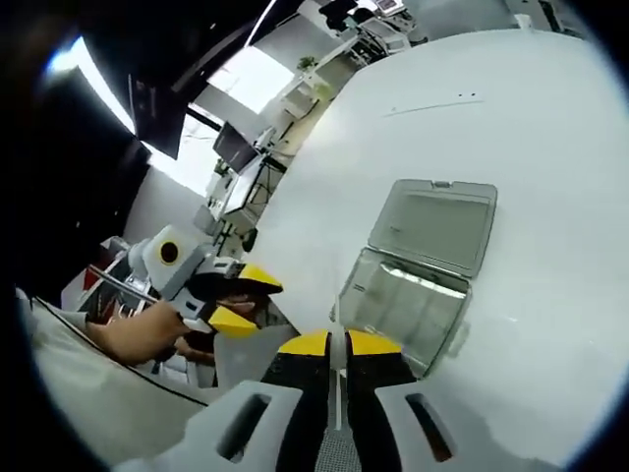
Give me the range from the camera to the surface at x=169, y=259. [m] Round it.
0.18 m
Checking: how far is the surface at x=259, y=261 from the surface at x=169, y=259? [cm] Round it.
48 cm
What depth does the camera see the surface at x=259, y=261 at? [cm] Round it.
65 cm
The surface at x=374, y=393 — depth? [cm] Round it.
5 cm
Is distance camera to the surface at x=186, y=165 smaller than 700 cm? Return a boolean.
true
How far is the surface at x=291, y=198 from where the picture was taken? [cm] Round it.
67 cm
